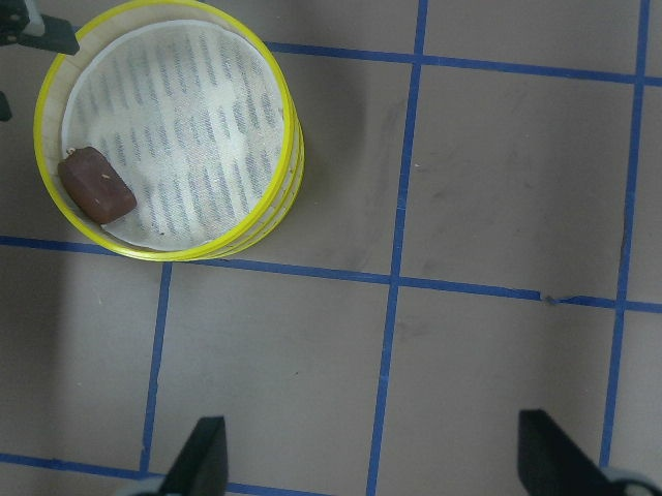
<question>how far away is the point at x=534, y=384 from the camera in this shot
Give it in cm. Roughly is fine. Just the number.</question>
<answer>50</answer>
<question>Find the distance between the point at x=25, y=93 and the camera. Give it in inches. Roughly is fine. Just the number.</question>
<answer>21</answer>
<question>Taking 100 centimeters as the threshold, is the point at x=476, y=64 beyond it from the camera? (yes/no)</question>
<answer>No.</answer>
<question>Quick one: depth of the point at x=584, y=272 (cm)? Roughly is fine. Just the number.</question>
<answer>50</answer>
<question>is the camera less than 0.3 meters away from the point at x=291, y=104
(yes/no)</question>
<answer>No.</answer>
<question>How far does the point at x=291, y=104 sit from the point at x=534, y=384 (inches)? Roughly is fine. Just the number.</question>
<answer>15</answer>
